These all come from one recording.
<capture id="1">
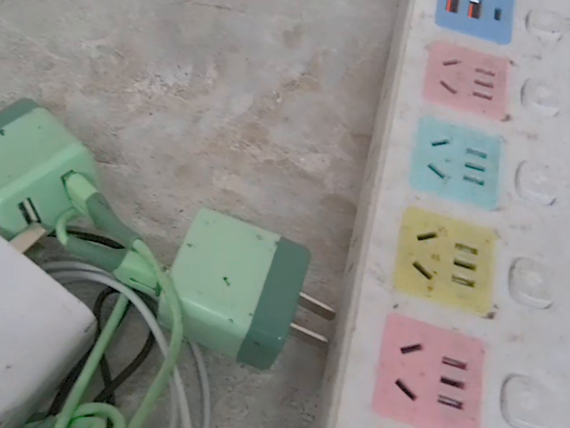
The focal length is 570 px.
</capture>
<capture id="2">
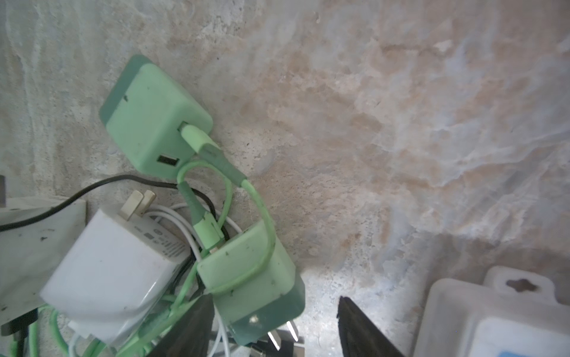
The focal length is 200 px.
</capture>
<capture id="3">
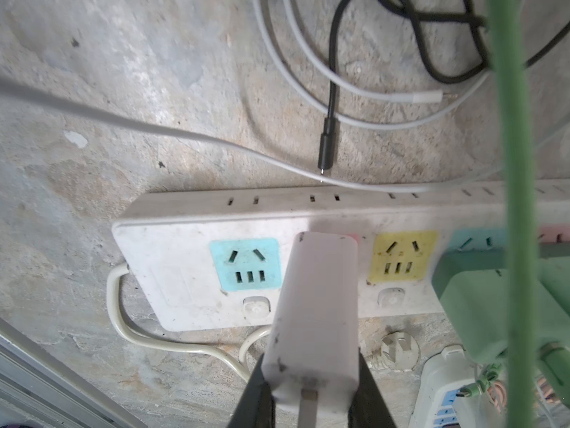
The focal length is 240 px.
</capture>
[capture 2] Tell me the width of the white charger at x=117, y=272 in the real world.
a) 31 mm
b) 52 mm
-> b)
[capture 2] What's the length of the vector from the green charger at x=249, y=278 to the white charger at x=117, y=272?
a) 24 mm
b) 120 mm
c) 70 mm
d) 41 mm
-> c)
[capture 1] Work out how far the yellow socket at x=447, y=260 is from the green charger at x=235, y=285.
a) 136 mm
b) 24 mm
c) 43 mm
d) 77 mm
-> d)
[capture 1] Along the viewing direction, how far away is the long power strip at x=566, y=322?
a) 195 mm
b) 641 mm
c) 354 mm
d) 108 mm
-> a)
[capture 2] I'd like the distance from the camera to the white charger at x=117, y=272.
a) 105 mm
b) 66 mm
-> a)
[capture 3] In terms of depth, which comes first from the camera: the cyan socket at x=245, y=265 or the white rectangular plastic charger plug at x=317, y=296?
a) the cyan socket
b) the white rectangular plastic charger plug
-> b)
